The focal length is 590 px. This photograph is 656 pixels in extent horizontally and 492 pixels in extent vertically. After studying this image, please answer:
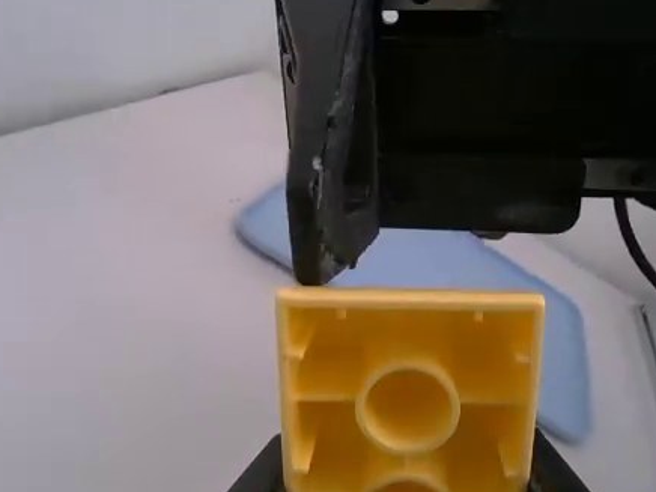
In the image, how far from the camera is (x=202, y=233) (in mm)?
518

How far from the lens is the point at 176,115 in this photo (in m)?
0.68

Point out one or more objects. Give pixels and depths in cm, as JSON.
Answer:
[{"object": "block", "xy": [411, 449], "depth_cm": 7.3}]

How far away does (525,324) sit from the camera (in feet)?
0.23

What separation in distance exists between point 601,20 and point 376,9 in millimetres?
52

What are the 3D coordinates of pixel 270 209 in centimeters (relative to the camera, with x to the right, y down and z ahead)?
(-5.4, -3.5, 58.3)

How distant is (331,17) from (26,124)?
0.53 metres

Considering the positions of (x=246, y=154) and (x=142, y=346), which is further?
(x=246, y=154)

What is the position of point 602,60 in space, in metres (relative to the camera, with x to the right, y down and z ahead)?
(0.065, -0.044, 0.133)

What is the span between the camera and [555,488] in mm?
68

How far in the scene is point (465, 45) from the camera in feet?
0.46

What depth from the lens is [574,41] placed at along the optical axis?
0.13 metres

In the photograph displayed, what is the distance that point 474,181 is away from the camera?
0.14 meters

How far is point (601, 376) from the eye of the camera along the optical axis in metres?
0.63

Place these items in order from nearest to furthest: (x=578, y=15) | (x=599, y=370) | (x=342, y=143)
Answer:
(x=342, y=143), (x=578, y=15), (x=599, y=370)

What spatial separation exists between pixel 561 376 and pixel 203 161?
427mm

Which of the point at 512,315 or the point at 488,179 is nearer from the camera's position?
the point at 512,315

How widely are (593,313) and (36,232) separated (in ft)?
2.15
